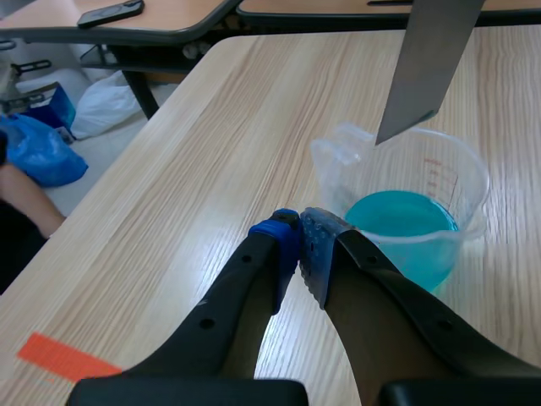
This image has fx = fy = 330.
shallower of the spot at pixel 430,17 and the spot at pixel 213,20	The spot at pixel 430,17
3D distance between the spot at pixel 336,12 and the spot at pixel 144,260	50.0 centimeters
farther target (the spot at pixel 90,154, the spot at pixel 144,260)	The spot at pixel 90,154
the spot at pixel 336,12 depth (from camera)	54.8 centimeters
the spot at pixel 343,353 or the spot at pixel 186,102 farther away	The spot at pixel 186,102
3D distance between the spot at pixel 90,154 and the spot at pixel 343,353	192.2 centimeters
